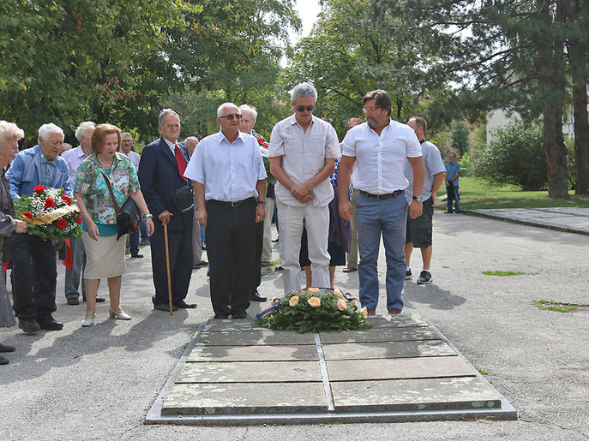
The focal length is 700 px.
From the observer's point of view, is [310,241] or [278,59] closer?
[310,241]

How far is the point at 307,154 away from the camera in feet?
22.3

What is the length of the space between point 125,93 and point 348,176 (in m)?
14.8

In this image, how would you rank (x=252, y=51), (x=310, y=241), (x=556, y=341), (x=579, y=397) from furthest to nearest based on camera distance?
(x=252, y=51) > (x=310, y=241) > (x=556, y=341) > (x=579, y=397)

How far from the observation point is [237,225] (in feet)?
22.0

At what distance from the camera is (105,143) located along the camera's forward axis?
6.99 m

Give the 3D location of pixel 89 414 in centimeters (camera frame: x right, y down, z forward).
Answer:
(-125, 118, 428)

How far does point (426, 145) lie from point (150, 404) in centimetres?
559

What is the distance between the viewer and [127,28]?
16.7 meters

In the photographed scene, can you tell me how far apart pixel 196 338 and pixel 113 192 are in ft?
6.69

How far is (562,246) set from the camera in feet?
41.4

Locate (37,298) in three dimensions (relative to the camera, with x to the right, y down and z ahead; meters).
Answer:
(-2.52, 0.76, 6.88)

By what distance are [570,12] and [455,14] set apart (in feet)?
14.0

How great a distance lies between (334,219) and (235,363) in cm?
285

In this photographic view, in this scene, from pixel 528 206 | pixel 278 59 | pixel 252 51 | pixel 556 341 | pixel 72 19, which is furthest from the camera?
pixel 278 59

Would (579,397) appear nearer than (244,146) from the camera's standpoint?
Yes

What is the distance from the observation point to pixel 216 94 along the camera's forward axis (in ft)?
144

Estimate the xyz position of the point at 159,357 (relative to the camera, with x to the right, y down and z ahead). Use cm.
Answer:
(-108, 110, 563)

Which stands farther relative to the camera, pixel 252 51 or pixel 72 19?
pixel 252 51

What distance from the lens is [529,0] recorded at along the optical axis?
27438mm

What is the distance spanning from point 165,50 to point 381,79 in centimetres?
961

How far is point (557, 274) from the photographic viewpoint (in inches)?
371

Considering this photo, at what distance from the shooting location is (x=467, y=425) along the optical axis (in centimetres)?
397
